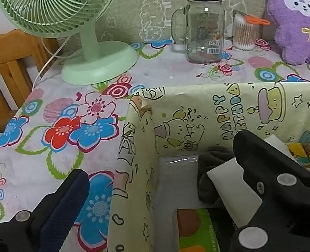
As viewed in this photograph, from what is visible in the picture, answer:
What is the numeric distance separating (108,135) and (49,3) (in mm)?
213

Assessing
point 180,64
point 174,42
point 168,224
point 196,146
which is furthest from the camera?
point 174,42

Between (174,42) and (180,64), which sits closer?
(180,64)

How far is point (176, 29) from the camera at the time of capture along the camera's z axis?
482 mm

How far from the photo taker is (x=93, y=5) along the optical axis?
0.284m

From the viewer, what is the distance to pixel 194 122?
200mm

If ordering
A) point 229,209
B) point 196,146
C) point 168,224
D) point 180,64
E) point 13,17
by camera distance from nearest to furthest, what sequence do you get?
point 229,209, point 168,224, point 196,146, point 13,17, point 180,64

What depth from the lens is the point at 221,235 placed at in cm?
14.3

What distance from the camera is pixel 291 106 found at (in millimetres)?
184

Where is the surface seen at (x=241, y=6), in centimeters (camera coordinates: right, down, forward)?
(20.9, -29.3, 44.0)

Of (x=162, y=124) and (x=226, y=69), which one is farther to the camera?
(x=226, y=69)

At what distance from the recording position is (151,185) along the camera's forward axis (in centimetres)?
18.0

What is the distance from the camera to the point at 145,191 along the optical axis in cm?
15.7

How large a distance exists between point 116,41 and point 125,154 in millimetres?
413

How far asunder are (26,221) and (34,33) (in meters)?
0.336

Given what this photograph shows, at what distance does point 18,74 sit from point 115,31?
0.332m

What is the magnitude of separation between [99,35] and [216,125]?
43.7cm

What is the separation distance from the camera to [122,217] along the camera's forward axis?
109mm

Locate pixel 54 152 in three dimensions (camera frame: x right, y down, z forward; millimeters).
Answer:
(-140, 39, 275)

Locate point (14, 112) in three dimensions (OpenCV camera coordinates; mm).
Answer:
(-517, -41, 670)

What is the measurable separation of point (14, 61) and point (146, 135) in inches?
22.10

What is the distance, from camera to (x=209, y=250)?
0.135 metres

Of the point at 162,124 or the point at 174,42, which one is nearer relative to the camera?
the point at 162,124
